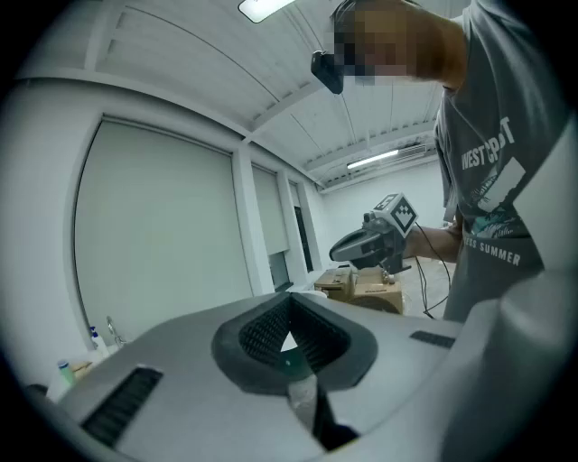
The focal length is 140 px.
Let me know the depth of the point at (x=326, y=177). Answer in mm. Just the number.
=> 3902
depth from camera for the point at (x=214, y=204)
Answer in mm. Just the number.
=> 1311
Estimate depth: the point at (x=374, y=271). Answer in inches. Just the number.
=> 63.8
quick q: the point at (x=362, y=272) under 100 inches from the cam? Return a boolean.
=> True
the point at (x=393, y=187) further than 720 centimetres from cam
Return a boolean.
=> False
